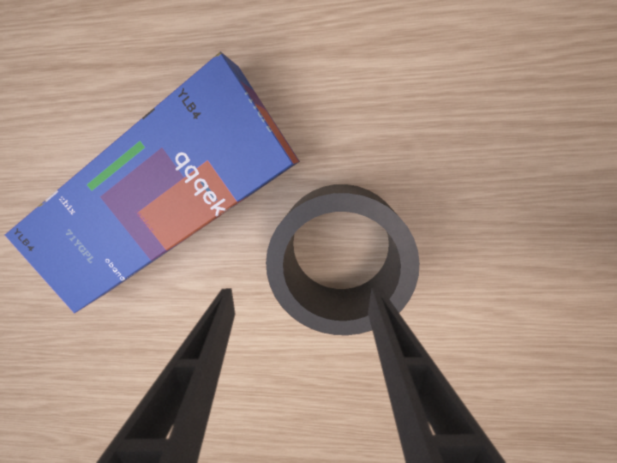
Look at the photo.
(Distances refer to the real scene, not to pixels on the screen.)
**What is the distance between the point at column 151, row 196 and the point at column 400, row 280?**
0.178 meters.

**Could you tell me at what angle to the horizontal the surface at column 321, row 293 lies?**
90°.

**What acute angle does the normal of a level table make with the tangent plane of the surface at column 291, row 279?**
0°.

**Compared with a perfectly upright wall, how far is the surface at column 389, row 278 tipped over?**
0°.

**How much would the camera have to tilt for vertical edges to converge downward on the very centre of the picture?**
17°.

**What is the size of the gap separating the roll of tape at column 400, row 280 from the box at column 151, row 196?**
0.023 meters.

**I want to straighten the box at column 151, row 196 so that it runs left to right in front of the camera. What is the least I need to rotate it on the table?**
33°.

